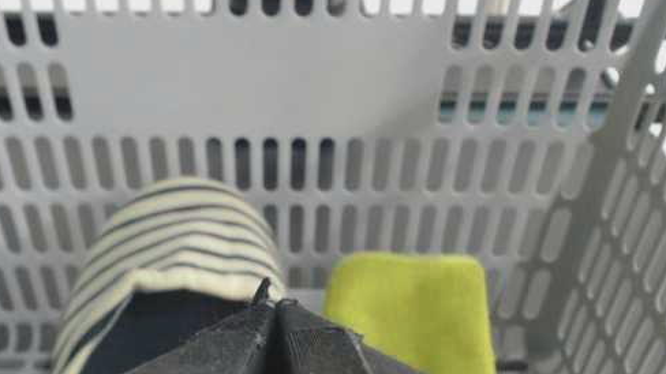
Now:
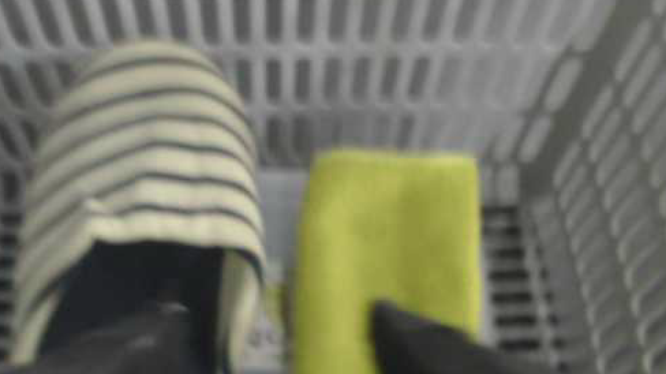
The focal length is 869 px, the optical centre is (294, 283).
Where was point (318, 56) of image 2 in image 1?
[336, 204]
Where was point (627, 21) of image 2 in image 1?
[604, 162]
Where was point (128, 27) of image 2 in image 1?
[173, 169]
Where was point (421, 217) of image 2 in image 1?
[434, 309]
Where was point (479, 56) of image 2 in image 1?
[479, 205]
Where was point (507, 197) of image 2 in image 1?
[515, 353]
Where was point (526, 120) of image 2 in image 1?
[526, 274]
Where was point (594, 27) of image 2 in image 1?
[577, 177]
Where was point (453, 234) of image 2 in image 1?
[465, 321]
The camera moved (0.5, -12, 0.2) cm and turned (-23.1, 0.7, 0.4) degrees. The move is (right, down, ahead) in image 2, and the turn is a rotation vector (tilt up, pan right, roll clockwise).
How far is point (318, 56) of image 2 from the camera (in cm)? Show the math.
In image 1: (336, 204)
Lens distortion: small
Without the rotation = (336, 204) rotated by (23.1, -0.7, -0.4) degrees = (328, -185)
Disparity in y = -185 - 56 = -241 px
Pixels from centre = -185 - 283 = -468 px
Depth = (focal length * move down - pixels from centre * move ahead) / disparity = (869 * (-12) - (-468) * 0.2) / (-241) = (-10428 - (-93.6)) / (-241) = -10334.4 / (-241) = 42.9 cm
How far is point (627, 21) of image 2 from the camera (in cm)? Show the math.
In image 1: (604, 162)
Lens distortion: small
Without the rotation = (604, 162) rotated by (23.1, -0.7, -0.4) degrees = (637, -241)
Disparity in y = -241 - 21 = -262 px
Pixels from centre = -241 - 283 = -524 px
Depth = (focal length * move down - pixels from centre * move ahead) / disparity = (869 * (-12) - (-524) * 0.2) / (-262) = (-10428 - (-104.8)) / (-262) = -10323.2 / (-262) = 39.4 cm
